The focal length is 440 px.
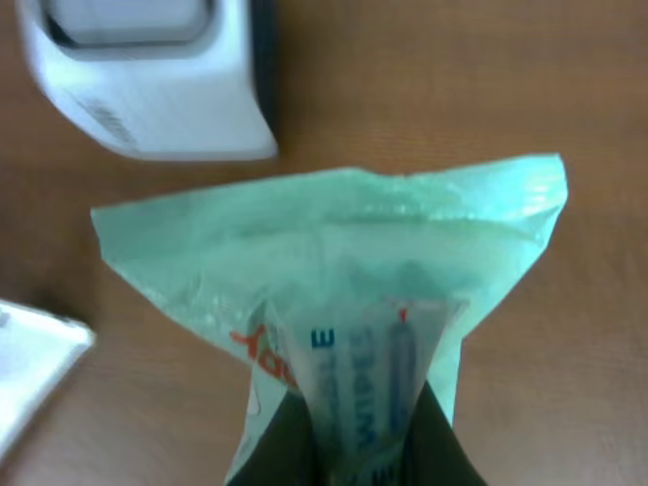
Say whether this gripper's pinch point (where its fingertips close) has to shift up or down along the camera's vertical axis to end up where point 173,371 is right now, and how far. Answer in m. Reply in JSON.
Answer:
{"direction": "down", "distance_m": 0.032}

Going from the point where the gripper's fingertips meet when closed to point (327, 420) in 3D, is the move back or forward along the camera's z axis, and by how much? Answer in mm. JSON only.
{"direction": "back", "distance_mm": 24}

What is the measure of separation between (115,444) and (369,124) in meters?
0.212

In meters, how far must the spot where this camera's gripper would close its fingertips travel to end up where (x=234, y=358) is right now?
0.144

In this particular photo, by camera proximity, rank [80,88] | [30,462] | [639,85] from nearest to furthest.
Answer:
1. [80,88]
2. [639,85]
3. [30,462]

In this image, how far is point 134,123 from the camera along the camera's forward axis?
0.193 m

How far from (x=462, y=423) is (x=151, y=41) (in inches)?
8.36

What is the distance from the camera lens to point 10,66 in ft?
0.909

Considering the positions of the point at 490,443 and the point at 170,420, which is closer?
the point at 490,443

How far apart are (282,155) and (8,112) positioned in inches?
6.83

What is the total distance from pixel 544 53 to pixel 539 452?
0.195m

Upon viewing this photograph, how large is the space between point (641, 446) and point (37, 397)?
289mm

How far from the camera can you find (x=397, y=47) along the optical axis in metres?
0.230

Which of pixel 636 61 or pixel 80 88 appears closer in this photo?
pixel 80 88

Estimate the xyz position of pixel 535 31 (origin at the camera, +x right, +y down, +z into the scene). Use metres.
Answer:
(0.109, -0.109, 0.217)

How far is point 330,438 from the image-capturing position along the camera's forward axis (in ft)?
0.220

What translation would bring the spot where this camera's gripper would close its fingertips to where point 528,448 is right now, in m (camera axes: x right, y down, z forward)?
(0.087, 0.060, 0.099)

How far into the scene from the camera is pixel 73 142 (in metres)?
0.262

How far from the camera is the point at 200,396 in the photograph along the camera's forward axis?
0.747ft

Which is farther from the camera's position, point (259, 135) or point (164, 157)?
point (164, 157)

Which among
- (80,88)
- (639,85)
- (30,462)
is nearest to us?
(80,88)

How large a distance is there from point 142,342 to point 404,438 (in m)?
0.204

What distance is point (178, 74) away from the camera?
0.577ft

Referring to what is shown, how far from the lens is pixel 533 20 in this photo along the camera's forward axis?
0.218 meters

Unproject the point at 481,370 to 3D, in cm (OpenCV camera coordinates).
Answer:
(7.5, 6.0, 20.2)

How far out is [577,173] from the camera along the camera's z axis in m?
0.204

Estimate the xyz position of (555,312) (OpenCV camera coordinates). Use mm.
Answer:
(109, 33, 199)
